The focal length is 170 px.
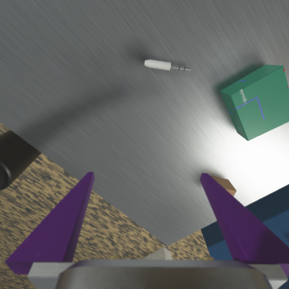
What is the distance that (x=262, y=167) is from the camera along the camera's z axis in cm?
34.1

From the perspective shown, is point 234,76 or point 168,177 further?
point 168,177

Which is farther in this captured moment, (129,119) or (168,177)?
(168,177)

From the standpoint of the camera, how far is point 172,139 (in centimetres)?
30.6

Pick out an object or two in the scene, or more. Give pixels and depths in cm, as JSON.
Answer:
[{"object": "plug", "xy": [165, 65], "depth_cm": 24.1}, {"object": "box", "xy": [259, 102], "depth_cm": 24.6}]

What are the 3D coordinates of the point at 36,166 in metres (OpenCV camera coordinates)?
(-0.822, 0.166, 1.247)

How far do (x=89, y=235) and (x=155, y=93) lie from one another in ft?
5.789

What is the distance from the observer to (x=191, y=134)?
0.993ft

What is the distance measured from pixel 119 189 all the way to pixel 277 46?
349 mm

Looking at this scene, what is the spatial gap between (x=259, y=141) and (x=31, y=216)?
5.989 feet

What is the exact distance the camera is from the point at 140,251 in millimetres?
1767

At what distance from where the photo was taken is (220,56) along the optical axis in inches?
9.78

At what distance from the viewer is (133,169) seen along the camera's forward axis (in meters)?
0.333

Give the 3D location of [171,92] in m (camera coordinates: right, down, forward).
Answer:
(0.042, -0.082, 0.268)

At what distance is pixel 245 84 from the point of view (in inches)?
9.57

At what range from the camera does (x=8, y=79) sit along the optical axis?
0.248 m

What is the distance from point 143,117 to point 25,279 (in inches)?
109.22

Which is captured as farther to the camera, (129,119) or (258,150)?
(258,150)
